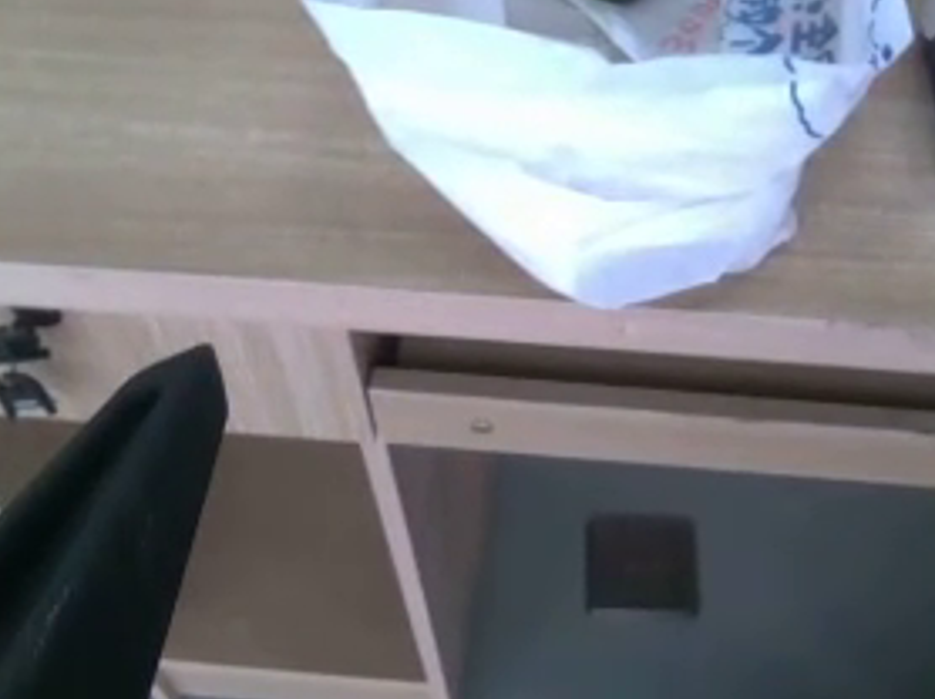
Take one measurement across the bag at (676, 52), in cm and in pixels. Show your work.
Actual span ≈ 21.1 cm
Edges: (334, 52), (899, 52)
Span in the image = 899 − 334 = 565 px
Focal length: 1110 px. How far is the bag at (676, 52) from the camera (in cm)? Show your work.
Depth = focal length × actual span / span in the image = 1110 × 21.1 / 565 = 41.5 cm
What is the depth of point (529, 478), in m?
1.180
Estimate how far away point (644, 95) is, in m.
0.388
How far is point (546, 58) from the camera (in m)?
0.385
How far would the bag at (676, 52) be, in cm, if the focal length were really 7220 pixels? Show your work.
Depth = focal length × actual span / span in the image = 7220 × 21.1 / 565 = 269.6 cm
